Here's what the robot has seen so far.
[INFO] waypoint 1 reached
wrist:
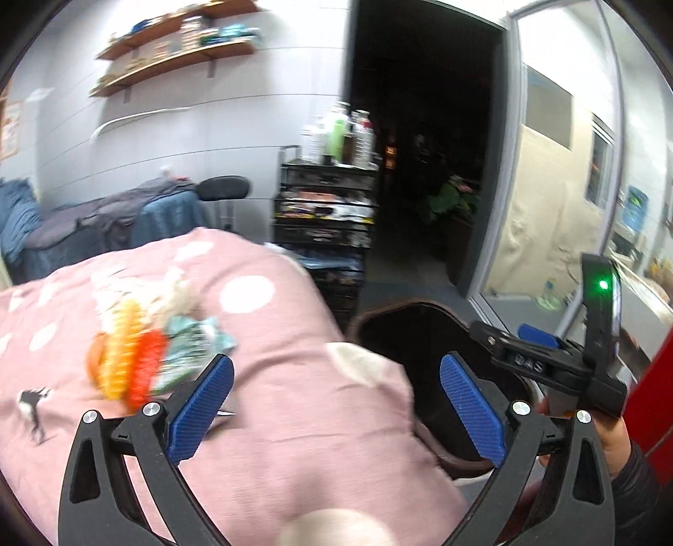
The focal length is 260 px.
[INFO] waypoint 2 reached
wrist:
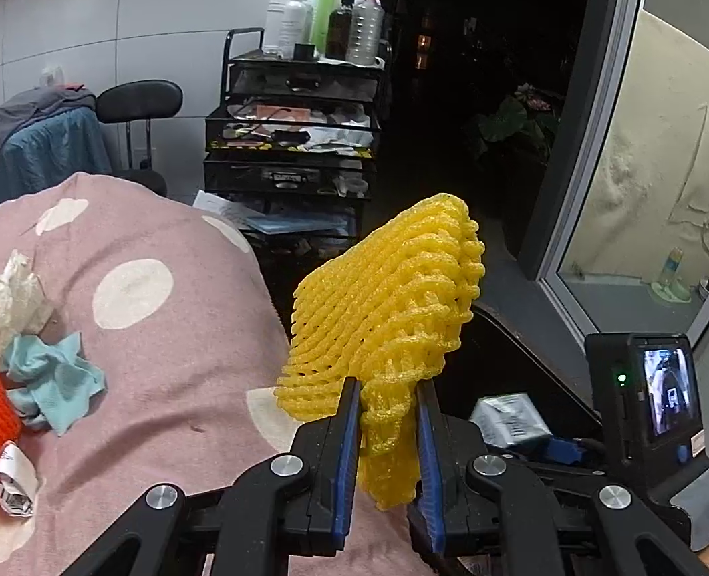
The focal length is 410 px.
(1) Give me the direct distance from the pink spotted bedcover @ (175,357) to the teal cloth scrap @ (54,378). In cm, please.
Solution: Best guess: 9.4 cm.
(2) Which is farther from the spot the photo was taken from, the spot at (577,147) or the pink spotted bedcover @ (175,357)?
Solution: I think the spot at (577,147).
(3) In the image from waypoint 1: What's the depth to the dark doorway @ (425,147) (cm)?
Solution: Estimated at 268.1 cm.
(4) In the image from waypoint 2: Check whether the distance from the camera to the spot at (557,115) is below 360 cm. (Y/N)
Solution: Y
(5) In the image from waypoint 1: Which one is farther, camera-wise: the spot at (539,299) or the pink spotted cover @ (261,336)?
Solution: The spot at (539,299) is farther.
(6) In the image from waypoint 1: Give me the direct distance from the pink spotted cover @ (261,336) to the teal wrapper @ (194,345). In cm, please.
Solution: Roughly 7.4 cm.
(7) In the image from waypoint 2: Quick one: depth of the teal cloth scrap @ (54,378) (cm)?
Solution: Somewhere near 21.5 cm.
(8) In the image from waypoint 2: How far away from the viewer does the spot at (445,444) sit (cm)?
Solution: About 8.5 cm from the camera.
